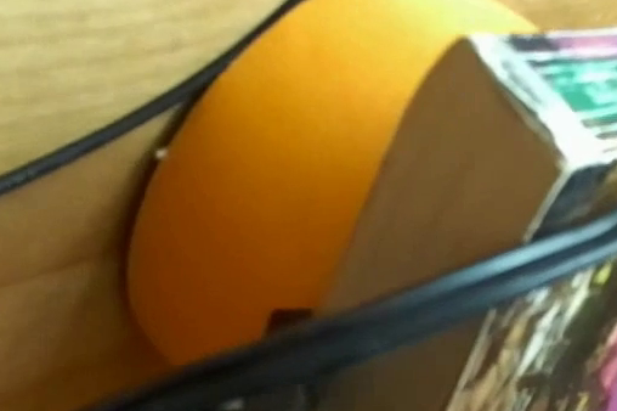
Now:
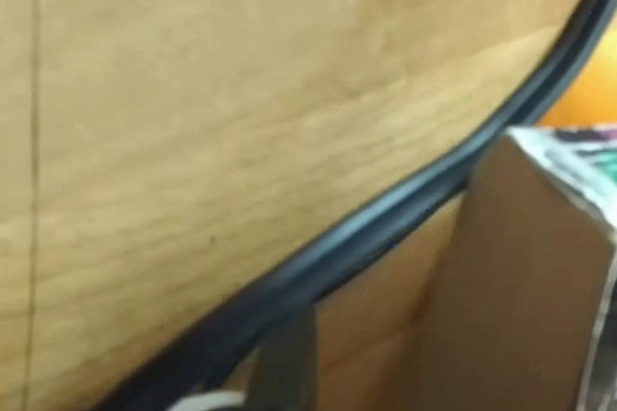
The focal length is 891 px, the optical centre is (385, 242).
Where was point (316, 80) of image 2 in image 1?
out of view
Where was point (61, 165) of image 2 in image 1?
out of view
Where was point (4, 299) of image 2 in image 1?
out of view
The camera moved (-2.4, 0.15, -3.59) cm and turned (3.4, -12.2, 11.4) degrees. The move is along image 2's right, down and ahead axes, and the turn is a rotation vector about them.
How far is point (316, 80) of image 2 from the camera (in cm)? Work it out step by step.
In image 1: out of view, so can't triangulate
Estimated depth ≈ 16.9 cm
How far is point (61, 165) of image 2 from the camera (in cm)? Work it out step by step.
In image 1: out of view, so can't triangulate
Estimated depth ≈ 14.0 cm
